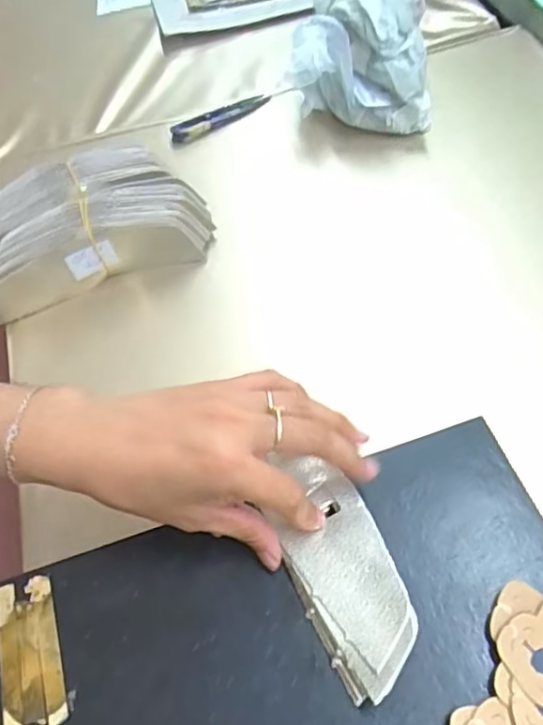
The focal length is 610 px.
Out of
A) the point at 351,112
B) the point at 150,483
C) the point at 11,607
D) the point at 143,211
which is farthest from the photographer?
the point at 351,112

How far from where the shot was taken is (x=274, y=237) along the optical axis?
51.7 cm

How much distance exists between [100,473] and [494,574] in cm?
20.8

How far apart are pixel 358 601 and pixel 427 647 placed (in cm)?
4.0

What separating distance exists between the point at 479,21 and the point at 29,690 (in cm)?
66.7

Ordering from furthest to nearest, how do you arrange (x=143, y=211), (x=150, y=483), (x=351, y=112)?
(x=351, y=112) > (x=143, y=211) > (x=150, y=483)

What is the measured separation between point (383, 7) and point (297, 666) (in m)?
0.475

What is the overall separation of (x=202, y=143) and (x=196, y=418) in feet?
1.139

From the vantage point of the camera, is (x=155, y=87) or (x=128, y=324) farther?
(x=155, y=87)

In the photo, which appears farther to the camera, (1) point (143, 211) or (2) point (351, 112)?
(2) point (351, 112)

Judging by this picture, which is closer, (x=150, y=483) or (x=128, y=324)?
(x=150, y=483)

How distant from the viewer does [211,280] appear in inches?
19.15

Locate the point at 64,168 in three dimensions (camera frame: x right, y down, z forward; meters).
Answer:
(-0.157, -0.146, 0.473)

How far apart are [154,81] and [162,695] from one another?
0.563 meters

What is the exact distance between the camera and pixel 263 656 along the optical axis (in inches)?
11.90

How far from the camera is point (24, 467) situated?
0.295m

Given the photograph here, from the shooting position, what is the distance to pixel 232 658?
11.86 inches

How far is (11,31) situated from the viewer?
723 millimetres

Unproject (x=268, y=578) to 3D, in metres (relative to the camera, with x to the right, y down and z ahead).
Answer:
(-0.002, 0.116, 0.323)

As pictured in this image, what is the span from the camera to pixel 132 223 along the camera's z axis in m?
0.453

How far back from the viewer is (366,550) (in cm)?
31.7

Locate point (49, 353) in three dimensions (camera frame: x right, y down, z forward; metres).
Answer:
(-0.172, -0.007, 0.474)

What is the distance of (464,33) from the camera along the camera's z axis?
62.1 cm
